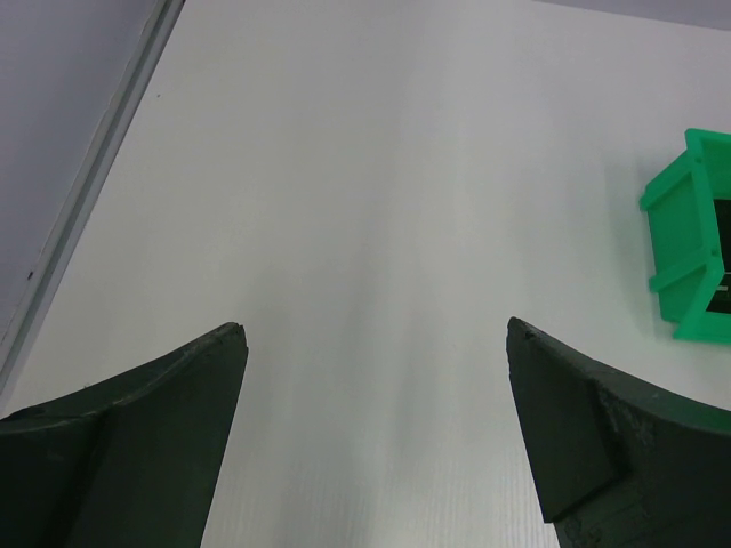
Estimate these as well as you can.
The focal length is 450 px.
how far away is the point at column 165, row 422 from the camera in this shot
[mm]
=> 93
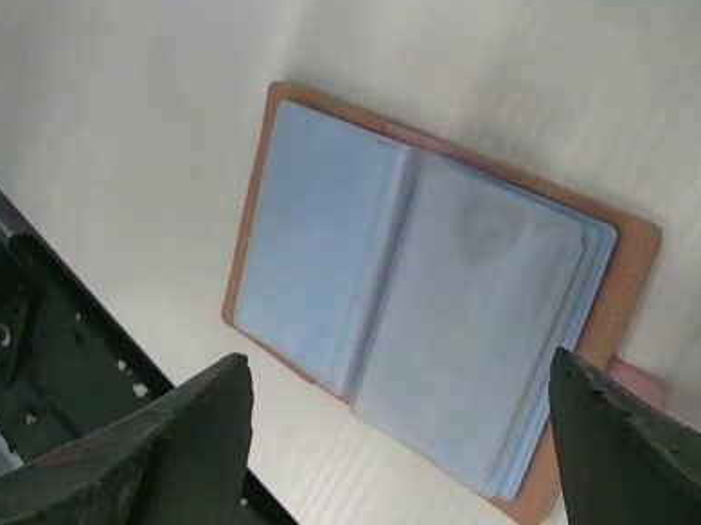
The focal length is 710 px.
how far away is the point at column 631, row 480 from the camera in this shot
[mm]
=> 92
